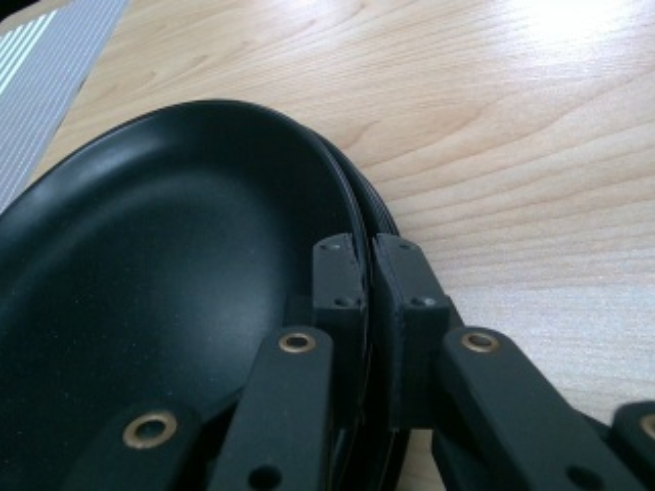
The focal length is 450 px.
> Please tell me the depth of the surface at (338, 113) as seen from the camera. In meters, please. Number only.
0.220
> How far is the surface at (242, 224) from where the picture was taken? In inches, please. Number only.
7.0
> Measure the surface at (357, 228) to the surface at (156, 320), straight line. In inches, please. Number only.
4.4
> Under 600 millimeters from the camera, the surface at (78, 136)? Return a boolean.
true
